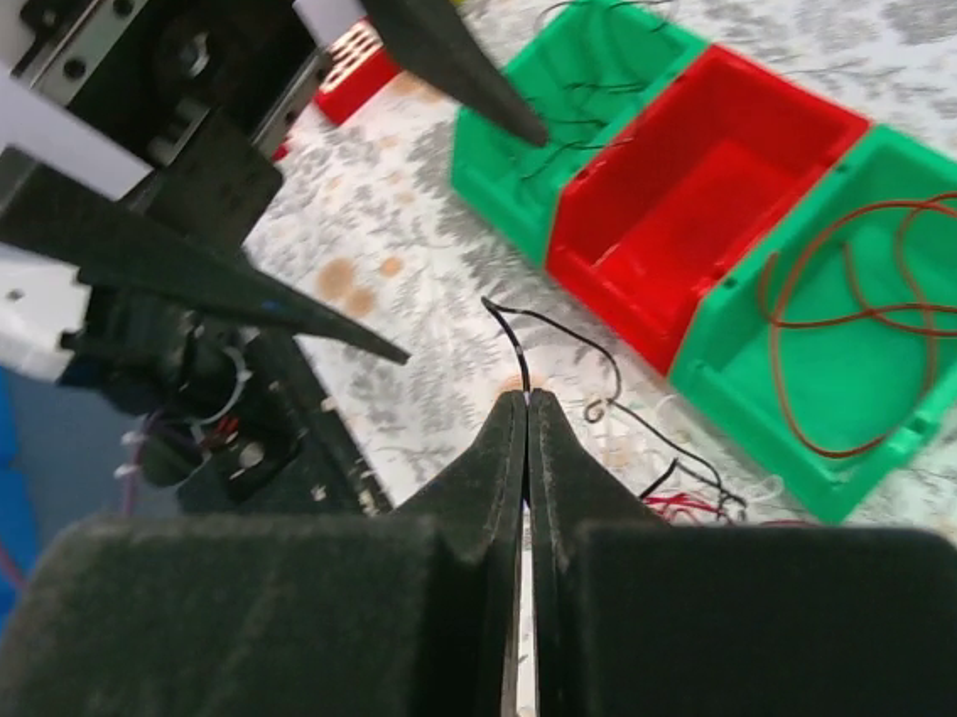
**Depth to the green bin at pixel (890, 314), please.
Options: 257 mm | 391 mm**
391 mm

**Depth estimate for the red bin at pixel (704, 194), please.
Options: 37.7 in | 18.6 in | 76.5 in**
18.6 in

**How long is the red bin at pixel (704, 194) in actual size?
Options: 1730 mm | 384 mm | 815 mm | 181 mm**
181 mm

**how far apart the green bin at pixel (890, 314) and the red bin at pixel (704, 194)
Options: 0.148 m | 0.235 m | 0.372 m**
0.148 m

